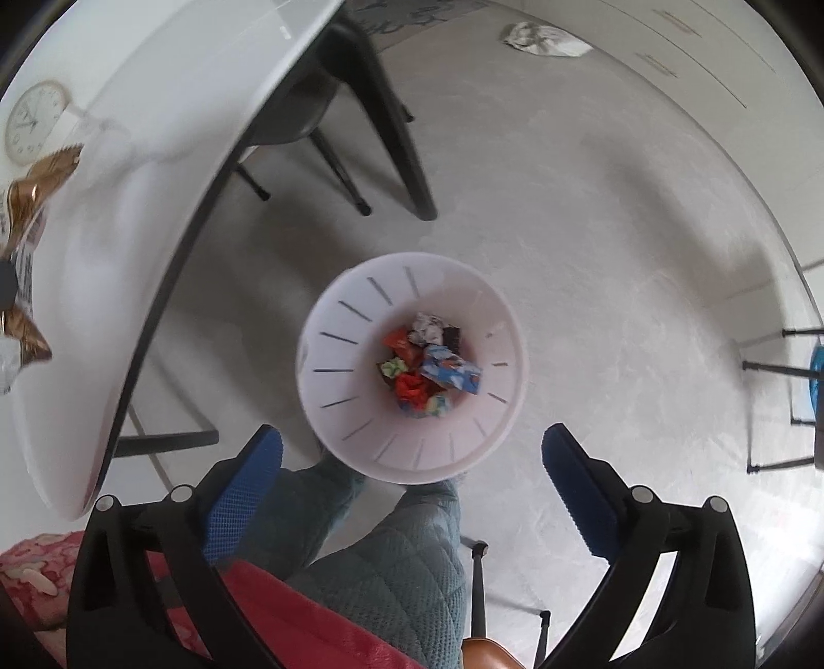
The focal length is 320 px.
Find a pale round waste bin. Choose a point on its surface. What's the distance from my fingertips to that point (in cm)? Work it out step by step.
Where the fingertips would meet: pixel (414, 428), depth ≈ 12.9 cm
Pale round waste bin: pixel (329, 402), depth ≈ 37.1 cm
Ahead = object depth − fingertip depth = 37.1 − 12.9 = 24.2 cm
Right of the fingertips ≈ -10.0 cm
Down from the fingertips ≈ 3.8 cm
Total distance = √(ahead² + right² + down²) = √(24.2² + (-10.0)² + 3.8²) = 26.5 cm
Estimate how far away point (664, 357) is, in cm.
72.8
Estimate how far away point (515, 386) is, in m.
0.323
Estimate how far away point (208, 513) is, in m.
0.059
